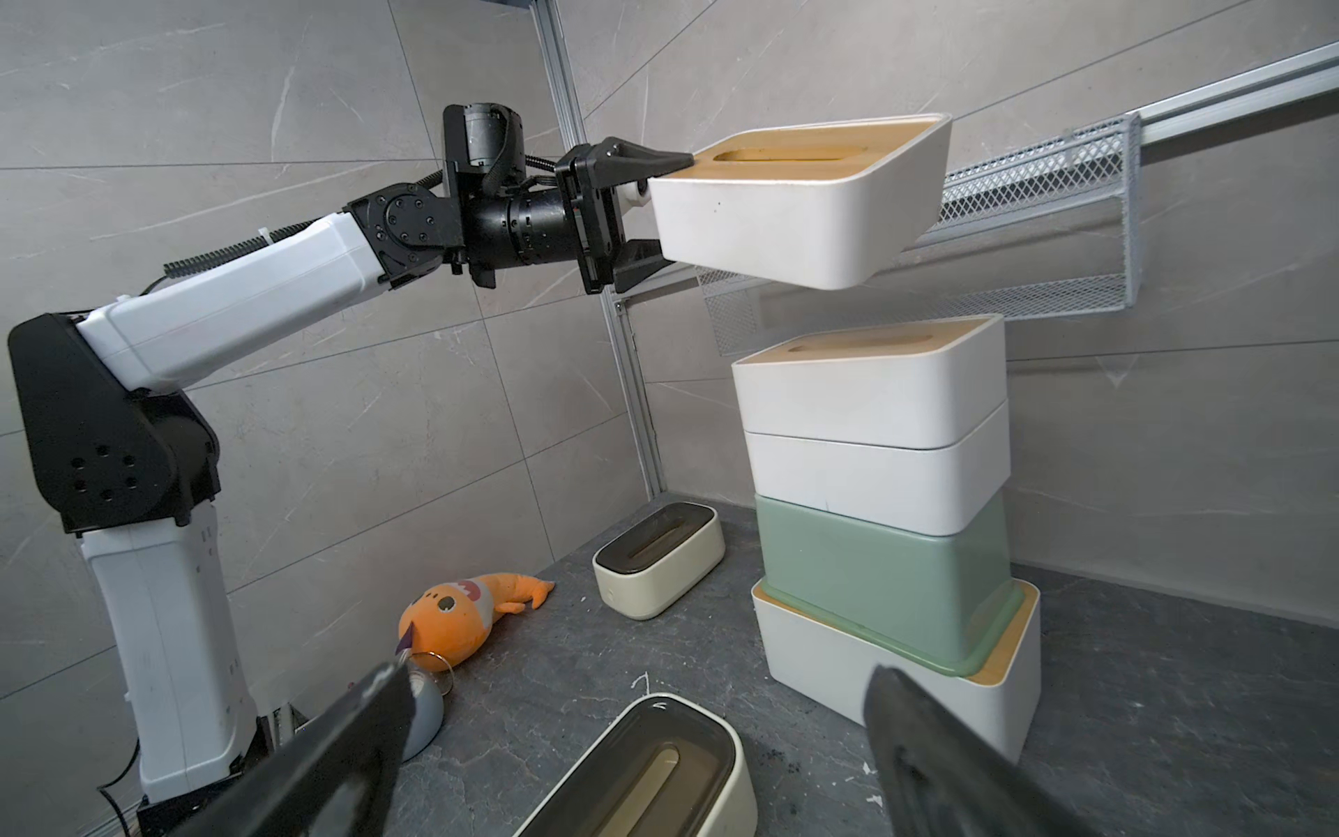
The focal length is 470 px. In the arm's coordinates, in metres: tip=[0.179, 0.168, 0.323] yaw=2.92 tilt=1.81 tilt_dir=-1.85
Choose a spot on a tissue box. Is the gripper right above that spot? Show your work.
Tissue box: at (797, 210)
Where the gripper would land: below the image
Offset right in the image ~ 0.106 m
Offset up in the image ~ 0.197 m
Image right, in the arm's axes = (cos(yaw), sin(yaw)) = (cos(2.92), sin(2.92)) = (-0.976, 0.220)
Image up, in the arm's axes = (-sin(yaw), cos(yaw)) = (-0.220, -0.976)
Move = offset right * image right + offset up * image up = 0.106 * (-0.976, 0.220) + 0.197 * (-0.220, -0.976) = (-0.147, -0.169) m
New position = tip + move = (0.179, 0.168) + (-0.147, -0.169) = (0.032, -0.001) m
Length of the move = sqrt((-0.147)**2 + (-0.169)**2) = 0.224 m
Lined up (within 0.02 m)? 0.224 >= 0.02, so no
